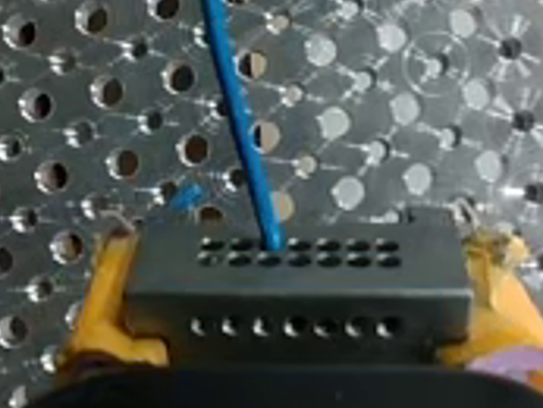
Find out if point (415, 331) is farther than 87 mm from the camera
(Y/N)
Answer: Y
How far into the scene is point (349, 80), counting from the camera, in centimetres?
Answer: I'd estimate 26.9 cm.
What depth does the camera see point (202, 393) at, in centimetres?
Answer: 8.6 cm.
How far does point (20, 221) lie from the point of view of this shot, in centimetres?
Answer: About 27.7 cm.
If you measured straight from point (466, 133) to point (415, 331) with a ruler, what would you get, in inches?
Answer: 6.4 in or so.
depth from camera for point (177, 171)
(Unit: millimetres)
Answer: It's about 273 mm away.
